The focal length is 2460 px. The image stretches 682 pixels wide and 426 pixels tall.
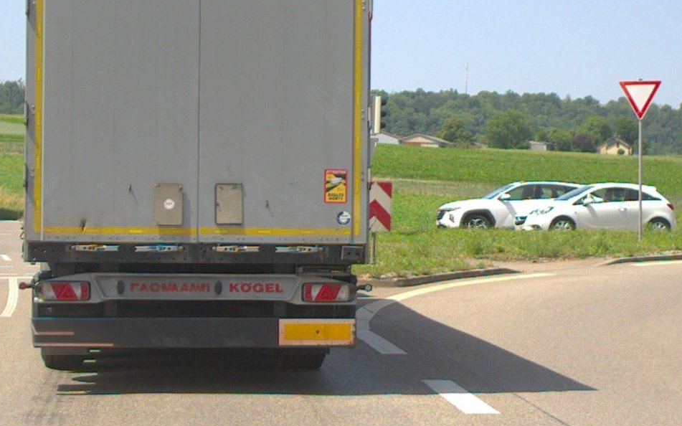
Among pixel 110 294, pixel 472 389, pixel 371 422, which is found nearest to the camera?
pixel 371 422

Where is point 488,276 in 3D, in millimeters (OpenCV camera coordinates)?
(2252, 962, 37500)

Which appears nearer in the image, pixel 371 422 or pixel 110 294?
pixel 371 422

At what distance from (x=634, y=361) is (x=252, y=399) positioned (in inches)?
222

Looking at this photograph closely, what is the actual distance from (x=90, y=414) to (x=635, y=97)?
31.6 m

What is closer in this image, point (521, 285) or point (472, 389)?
point (472, 389)

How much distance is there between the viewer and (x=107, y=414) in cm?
1673

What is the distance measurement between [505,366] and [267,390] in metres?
3.42

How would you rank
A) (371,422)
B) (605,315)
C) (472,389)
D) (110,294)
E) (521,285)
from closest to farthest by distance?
1. (371,422)
2. (110,294)
3. (472,389)
4. (605,315)
5. (521,285)

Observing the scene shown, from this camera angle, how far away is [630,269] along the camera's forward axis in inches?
1643

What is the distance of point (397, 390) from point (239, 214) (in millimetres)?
2179

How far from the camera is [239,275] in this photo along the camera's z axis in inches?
835

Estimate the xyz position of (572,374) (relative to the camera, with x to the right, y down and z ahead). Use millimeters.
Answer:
(1946, 1353, 20686)

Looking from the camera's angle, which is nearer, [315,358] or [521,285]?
[315,358]

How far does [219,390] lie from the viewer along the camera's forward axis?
1852 centimetres

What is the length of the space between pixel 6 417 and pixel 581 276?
23.3m

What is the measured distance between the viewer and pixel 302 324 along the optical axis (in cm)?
1777

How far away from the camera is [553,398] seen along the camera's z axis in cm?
1858

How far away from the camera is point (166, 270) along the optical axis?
21031mm

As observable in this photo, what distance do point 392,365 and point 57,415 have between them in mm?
5179

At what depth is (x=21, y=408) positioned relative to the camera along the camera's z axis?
16748 millimetres

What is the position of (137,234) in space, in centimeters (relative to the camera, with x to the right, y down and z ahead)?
(-146, 15, 1756)

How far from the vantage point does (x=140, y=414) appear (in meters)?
16.8
